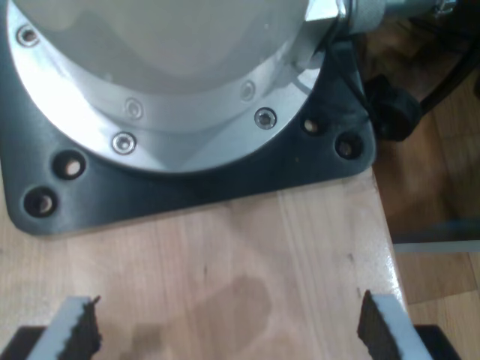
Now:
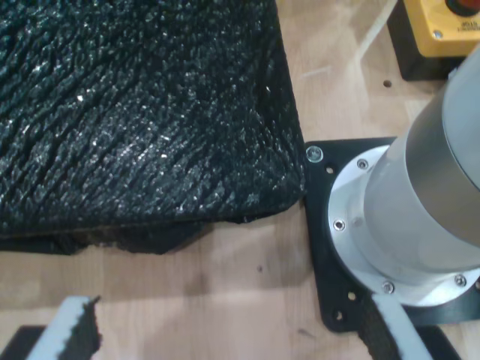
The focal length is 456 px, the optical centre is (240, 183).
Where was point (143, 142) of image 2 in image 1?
out of view
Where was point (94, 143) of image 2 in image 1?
out of view
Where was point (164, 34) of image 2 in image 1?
out of view
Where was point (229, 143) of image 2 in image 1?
out of view
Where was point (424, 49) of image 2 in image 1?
out of view
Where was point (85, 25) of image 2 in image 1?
out of view
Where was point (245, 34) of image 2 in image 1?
out of view
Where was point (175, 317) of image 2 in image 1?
out of view
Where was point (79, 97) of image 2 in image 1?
out of view
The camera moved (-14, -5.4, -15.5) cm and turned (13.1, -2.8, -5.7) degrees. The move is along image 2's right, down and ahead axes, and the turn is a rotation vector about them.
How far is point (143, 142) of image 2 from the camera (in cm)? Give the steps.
Match in image 1: out of view, so can't triangulate
Depth ≈ 25.6 cm
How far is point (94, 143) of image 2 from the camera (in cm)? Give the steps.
Match in image 1: out of view, so can't triangulate
Depth ≈ 25.3 cm
